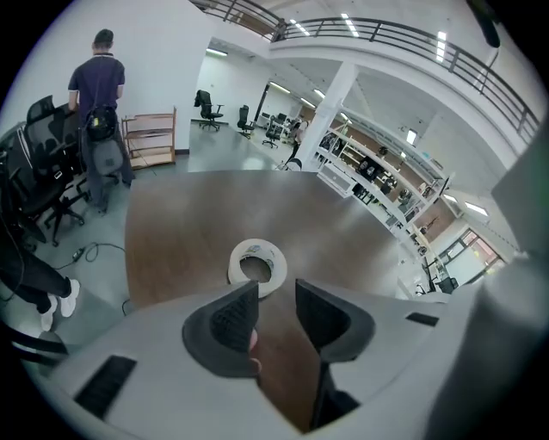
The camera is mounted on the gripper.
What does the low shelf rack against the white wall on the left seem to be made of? It seems to be made of light brown wood.
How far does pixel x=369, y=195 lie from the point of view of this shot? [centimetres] 475.9
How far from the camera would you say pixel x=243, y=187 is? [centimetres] 47.8
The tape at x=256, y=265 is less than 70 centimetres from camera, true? Yep.
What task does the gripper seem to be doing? It seems to be reaching toward a roll of tape on the table, perhaps to pick it up.
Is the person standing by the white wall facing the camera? No, their back is turned.
